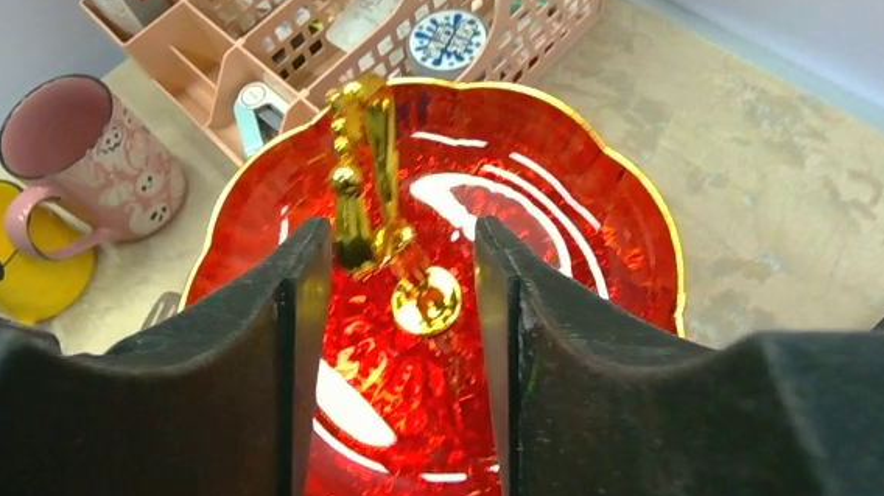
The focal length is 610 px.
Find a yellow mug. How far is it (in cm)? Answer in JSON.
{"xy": [35, 288], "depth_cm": 44.3}
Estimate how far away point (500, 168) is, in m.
0.214
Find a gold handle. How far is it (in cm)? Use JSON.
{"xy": [425, 302], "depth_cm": 20.7}
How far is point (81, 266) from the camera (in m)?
0.479
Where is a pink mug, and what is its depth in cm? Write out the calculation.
Pixel: (125, 182)
Edges: (61, 77), (105, 240)
Size in pixels = sqrt((105 - 61)^2 + (240 - 77)^2) = 169 px
Real size ≈ 12.7 cm
Depth = focal length * real size / size in pixels = 610 * 12.7 / 169 = 45.8 cm
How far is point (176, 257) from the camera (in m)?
0.492
